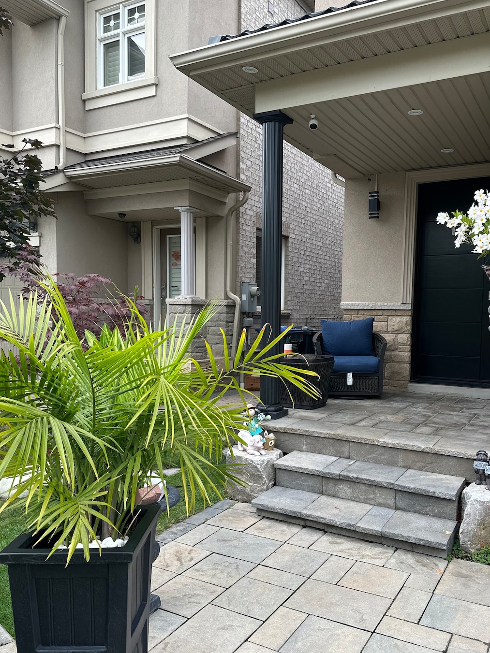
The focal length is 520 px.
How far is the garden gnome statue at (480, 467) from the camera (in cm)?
300.6
